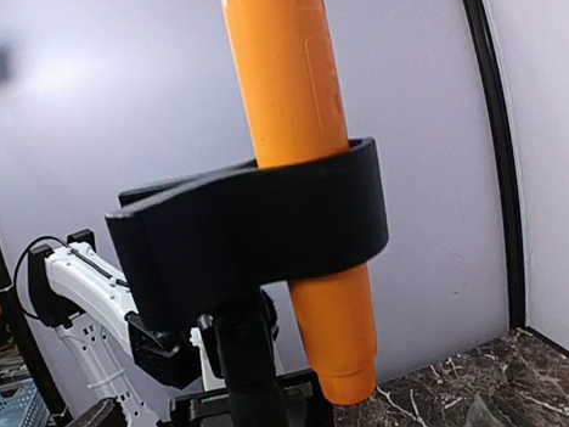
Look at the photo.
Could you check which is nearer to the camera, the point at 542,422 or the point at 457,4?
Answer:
point at 542,422
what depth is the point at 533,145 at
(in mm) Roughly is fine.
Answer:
682
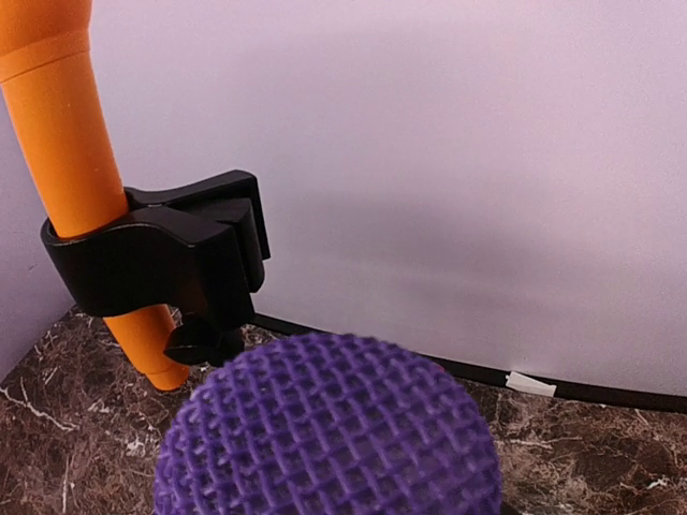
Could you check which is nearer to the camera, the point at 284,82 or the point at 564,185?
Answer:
point at 564,185
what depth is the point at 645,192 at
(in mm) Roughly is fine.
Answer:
215
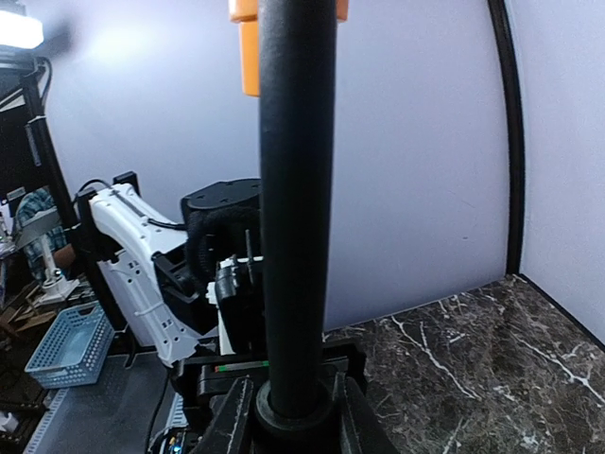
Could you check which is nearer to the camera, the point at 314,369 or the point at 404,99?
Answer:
point at 314,369
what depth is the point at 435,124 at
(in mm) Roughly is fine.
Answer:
598
